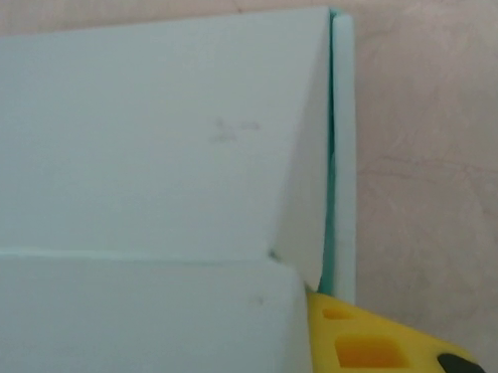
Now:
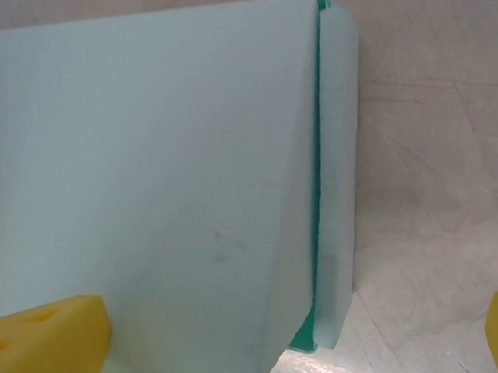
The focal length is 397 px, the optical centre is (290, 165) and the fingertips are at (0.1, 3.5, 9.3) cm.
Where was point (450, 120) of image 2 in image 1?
[461, 201]
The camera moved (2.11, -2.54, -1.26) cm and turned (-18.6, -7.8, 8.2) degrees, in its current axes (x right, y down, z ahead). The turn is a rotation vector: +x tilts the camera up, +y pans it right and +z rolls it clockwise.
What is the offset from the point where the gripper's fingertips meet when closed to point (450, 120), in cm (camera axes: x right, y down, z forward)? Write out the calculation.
Same point in image 1: (461, 201)
Lens distortion: small
Corrected for the turn = (461, 201) rotated by (18.6, 7.8, -8.2) degrees = (531, 36)
Disparity in y = 36 − 120 = -84 px
Pixels from centre = 36 − 165 = -129 px
Depth = (focal length × move down − pixels from centre × move ahead) ÷ disparity = (397 × (-2.54) − (-129) × (-1.26)) ÷ (-84) = (-1008.38 − 162.54) ÷ (-84) = -1170.92 ÷ (-84) = 13.9 cm
Right of the camera = (x − centre x) × depth ÷ focal length = (450 − 290) × 13.9 ÷ 397 = 5.6 cm
Down from the camera = (y − centre y) × depth ÷ focal length = (120 − 165) × 13.9 ÷ 397 = -1.6 cm
From the fingertips = (right, down, depth) − fingertips = (5.6, -1.6, 13.9) − (0.1, 3.5, 9.3) = (5.5, -5.1, 4.6) cm
Would the fingertips close on that exact spot? no
